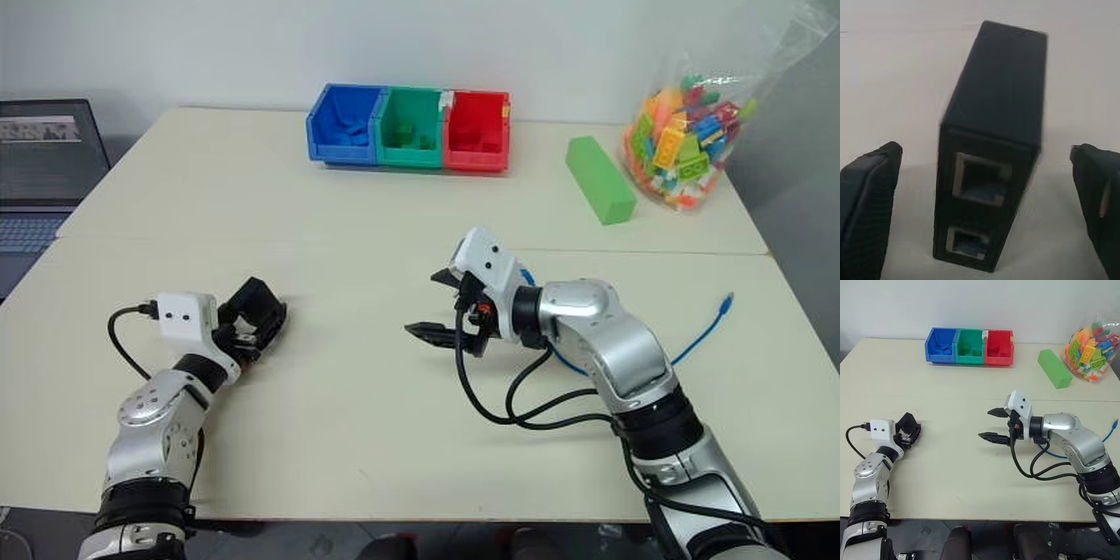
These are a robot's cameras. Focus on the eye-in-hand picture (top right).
Input: Of point (1060, 202) and point (1109, 190), which has the smaller depth?
Output: Point (1109, 190).
Input: What's the distance from my viewpoint to the small black box at (995, 143)? Use inches.
Output: About 2.5 inches.
Input: Tell me how far it is between the small black box at (995, 143) and point (939, 152). Use inches.
Output: About 0.5 inches.
Input: distance from camera to point (959, 150)? Use inches.
Output: About 2.7 inches.
